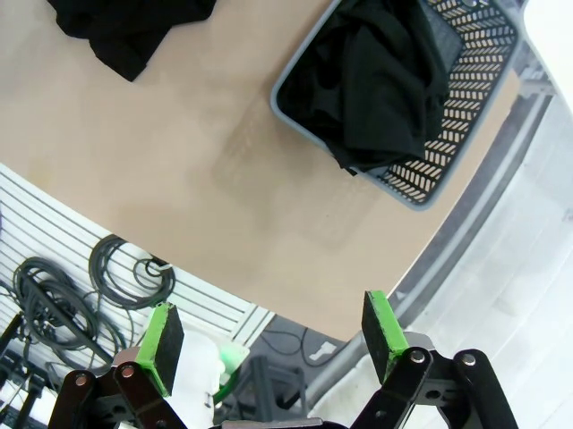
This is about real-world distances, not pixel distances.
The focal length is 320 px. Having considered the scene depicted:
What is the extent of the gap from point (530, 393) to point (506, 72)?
4.048 ft

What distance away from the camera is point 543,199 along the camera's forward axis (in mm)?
1236

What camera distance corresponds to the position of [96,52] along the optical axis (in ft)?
1.015

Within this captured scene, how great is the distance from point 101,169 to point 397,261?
48.2 centimetres

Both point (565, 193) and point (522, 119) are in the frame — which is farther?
point (522, 119)

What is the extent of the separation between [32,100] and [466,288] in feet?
5.717

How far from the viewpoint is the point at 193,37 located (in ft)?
1.192

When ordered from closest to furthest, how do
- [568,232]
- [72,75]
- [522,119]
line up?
[72,75] < [568,232] < [522,119]

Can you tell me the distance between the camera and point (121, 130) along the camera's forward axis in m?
0.387

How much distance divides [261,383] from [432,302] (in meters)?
0.980

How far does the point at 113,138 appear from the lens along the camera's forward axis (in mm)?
388

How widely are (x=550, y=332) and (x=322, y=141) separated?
4.288 ft

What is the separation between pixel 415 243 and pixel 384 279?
81 millimetres

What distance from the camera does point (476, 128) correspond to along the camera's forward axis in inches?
13.25

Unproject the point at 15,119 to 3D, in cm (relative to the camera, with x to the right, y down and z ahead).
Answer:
(-40.3, -15.1, 34.4)

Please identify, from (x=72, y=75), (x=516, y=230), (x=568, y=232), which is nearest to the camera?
(x=72, y=75)

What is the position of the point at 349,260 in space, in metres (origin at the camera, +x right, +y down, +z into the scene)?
(0.099, 0.063, 0.508)

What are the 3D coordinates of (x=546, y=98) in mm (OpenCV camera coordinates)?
(1532, -722, 1382)

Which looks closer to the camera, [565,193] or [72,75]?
[72,75]

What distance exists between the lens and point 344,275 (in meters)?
0.516

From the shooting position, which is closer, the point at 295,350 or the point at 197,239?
the point at 197,239

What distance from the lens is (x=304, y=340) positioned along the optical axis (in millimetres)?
1662

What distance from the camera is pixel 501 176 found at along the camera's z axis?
1.518 metres
